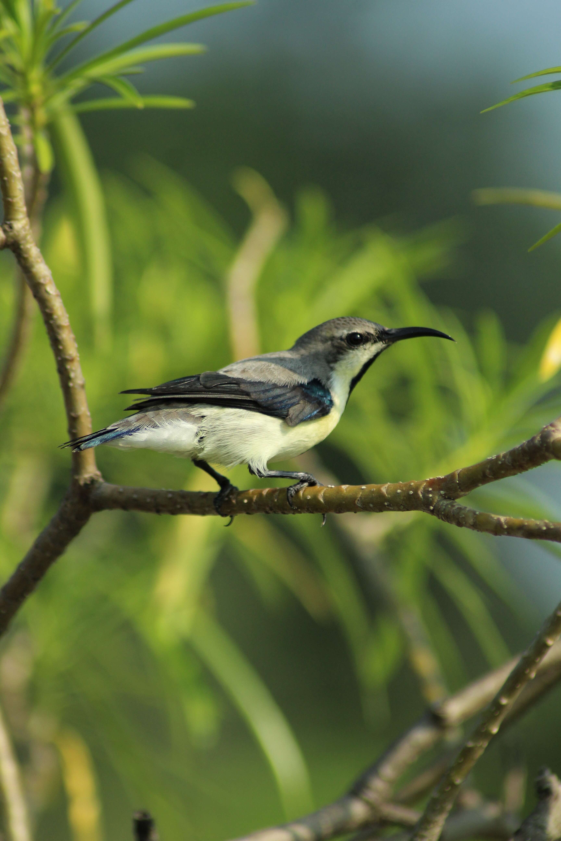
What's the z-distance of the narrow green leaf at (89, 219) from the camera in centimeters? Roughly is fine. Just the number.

28

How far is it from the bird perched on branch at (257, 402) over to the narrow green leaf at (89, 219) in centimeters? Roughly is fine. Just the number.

6

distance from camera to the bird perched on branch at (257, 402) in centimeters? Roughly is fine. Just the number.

29

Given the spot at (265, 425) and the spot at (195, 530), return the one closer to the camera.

spot at (265, 425)

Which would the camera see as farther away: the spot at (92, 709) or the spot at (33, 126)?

spot at (92, 709)

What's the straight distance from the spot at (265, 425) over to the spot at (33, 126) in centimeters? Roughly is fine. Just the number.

9

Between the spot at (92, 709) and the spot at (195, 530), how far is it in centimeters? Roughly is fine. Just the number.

7

